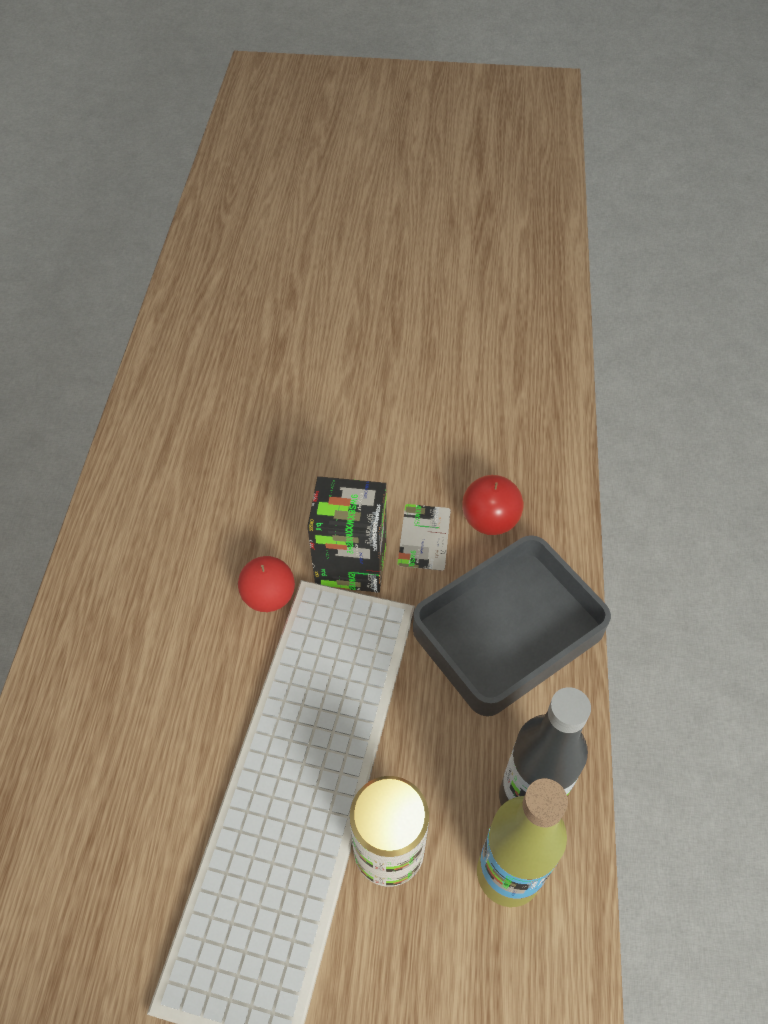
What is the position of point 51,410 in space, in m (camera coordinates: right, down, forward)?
(-0.803, -0.245, 2.146)

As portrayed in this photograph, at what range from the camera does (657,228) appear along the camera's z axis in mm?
2523

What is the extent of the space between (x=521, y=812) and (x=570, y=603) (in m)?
0.361

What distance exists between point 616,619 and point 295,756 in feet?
3.654

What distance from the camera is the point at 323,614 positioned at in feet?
3.134

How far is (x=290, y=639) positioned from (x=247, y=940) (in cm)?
29.0

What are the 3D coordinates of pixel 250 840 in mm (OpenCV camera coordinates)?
(-124, 305, 824)

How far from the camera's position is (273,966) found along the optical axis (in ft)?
2.509

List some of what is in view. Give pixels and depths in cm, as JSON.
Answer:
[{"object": "keyboard", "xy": [287, 817], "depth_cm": 83.8}, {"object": "tray", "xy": [509, 624], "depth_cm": 96.4}]

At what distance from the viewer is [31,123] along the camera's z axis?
2.814 metres

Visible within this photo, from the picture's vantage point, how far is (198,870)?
2.667ft

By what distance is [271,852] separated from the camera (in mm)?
818

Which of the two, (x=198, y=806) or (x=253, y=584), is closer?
(x=198, y=806)

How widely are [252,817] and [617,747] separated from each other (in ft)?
3.363

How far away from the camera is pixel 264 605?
0.941 m

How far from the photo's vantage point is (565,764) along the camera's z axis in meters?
0.718

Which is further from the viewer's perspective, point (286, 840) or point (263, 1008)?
point (286, 840)

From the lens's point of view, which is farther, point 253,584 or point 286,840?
point 253,584
